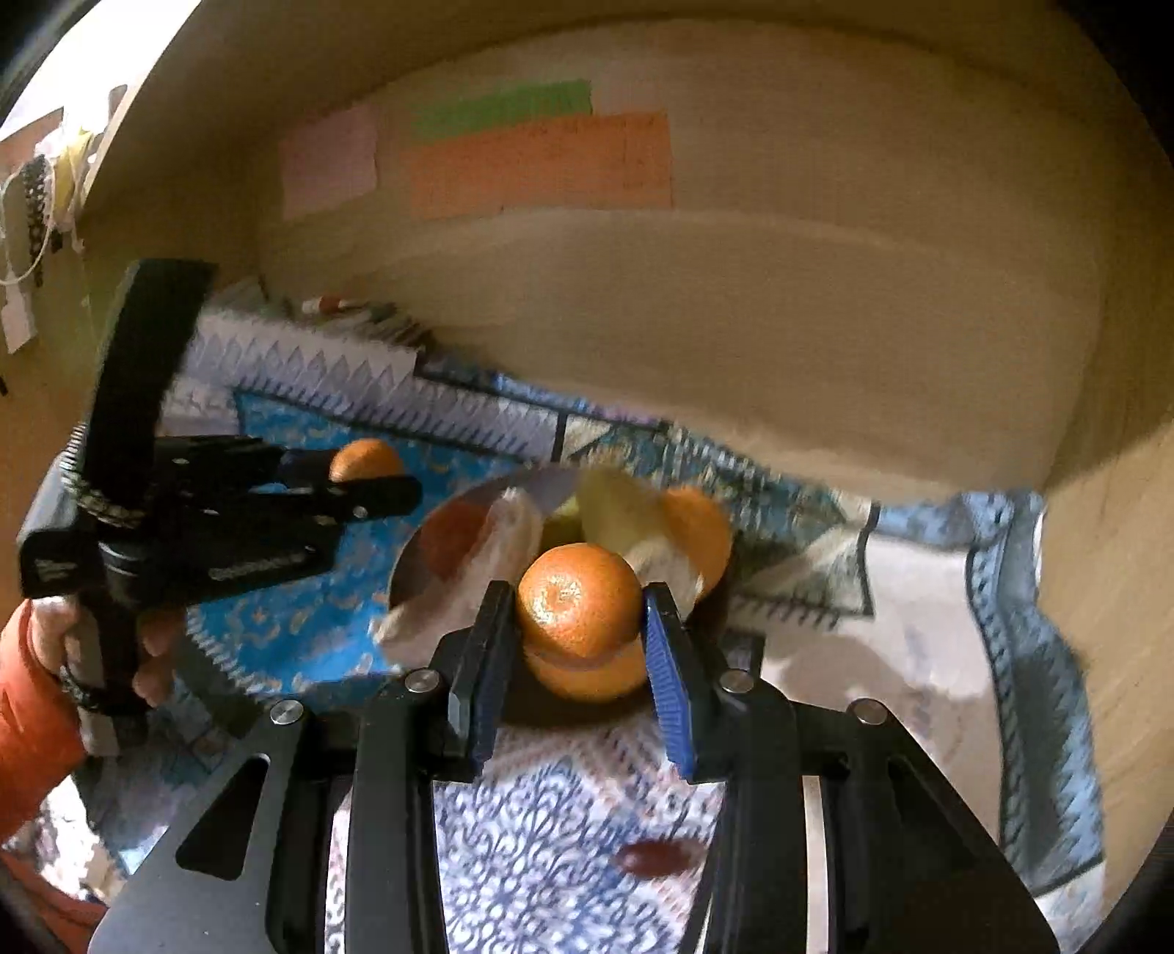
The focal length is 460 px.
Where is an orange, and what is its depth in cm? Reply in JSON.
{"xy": [698, 521], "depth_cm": 21.6}
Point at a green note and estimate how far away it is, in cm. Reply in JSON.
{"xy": [544, 100], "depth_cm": 21.3}
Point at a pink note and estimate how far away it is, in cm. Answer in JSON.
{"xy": [328, 157], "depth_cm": 28.5}
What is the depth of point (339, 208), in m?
0.32
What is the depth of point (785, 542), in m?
0.30
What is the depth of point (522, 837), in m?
0.15
